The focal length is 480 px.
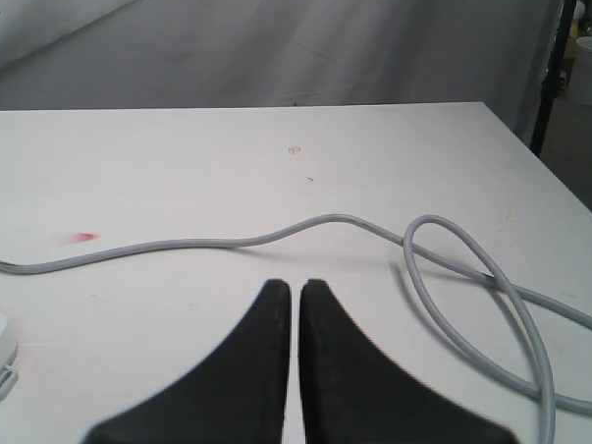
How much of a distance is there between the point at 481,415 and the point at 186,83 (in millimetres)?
799

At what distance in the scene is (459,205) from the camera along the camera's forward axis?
0.470m

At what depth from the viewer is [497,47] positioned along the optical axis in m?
0.954

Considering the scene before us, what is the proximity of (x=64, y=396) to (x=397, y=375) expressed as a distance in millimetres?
285

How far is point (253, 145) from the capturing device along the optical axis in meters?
0.565

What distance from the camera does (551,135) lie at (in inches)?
87.74

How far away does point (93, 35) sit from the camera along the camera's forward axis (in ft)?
2.801

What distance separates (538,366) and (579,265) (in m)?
0.126

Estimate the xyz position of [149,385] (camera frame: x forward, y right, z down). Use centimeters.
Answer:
(30.7, -9.1, 10.2)

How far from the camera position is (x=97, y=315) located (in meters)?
0.352

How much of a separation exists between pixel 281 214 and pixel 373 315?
0.468ft

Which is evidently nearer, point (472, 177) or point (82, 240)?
point (82, 240)

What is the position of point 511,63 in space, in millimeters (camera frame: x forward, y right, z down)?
(975, 433, -319)

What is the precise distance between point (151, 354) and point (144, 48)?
27.92 inches

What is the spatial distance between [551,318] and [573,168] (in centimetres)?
190.1

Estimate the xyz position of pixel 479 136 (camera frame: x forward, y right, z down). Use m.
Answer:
(0.590, 0.222, -0.104)

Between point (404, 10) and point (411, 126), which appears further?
point (404, 10)

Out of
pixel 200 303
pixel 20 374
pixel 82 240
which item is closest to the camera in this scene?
pixel 20 374

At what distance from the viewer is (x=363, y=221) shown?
430 millimetres

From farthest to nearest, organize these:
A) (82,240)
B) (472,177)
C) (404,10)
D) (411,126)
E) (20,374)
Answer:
1. (404,10)
2. (411,126)
3. (472,177)
4. (82,240)
5. (20,374)

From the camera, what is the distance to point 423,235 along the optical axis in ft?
1.417

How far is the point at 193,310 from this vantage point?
0.357 metres

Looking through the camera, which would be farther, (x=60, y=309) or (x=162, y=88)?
(x=162, y=88)
